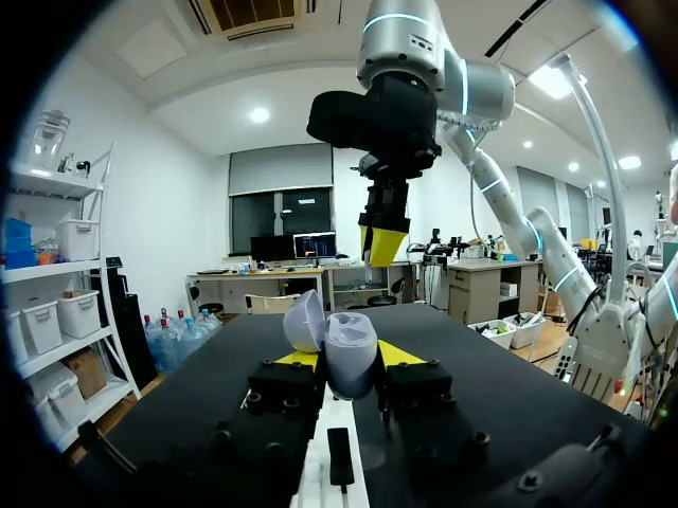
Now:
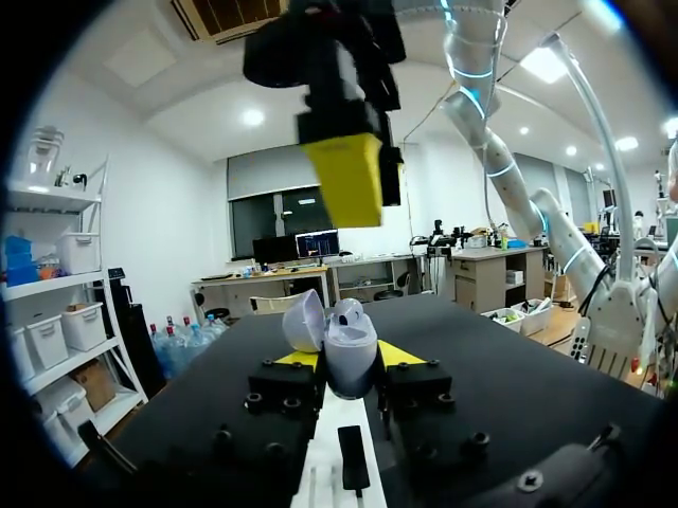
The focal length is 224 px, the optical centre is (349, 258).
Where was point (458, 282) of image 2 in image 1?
[452, 291]
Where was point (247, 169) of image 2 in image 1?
[249, 166]
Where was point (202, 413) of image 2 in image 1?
[199, 408]
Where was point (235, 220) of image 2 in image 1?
[234, 216]
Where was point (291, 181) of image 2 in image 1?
[293, 181]
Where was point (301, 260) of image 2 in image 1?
[297, 260]
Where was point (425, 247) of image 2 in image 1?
[421, 254]
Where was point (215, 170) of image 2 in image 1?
[218, 165]
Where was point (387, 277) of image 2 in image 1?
[381, 283]
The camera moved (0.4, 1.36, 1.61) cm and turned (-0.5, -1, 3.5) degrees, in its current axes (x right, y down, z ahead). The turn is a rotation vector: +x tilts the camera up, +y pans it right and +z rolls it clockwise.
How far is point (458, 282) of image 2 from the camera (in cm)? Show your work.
Match in image 1: (452, 291)
Lens distortion: too large to triangulate
Depth ≈ 191.3 cm
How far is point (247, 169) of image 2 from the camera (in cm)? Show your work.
Match in image 1: (249, 166)
Lens distortion: too large to triangulate
Depth ≈ 281.4 cm
